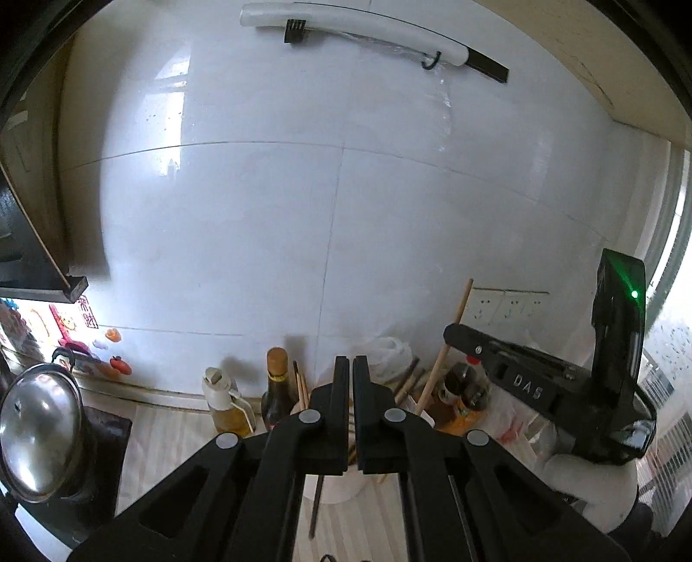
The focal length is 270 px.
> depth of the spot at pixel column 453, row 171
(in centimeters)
About 31.2 cm.
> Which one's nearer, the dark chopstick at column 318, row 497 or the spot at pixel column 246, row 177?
That's the spot at pixel column 246, row 177.
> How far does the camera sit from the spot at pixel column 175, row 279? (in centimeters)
About 32.8 cm from the camera.
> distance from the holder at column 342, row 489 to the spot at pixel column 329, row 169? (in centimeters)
The distance is about 46.9 cm.
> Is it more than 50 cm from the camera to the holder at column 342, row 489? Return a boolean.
false
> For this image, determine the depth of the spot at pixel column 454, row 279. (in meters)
Its depth is about 0.421 m.
